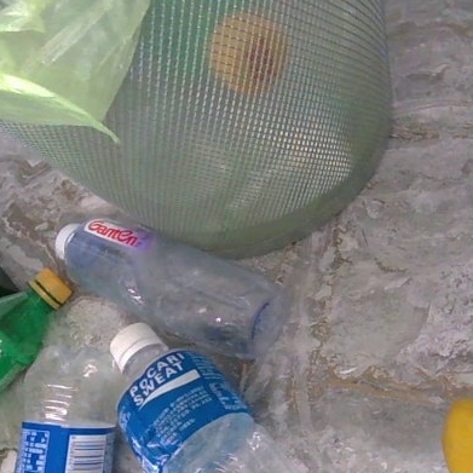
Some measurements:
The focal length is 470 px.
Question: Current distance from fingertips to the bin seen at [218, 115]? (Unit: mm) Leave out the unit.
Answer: 139

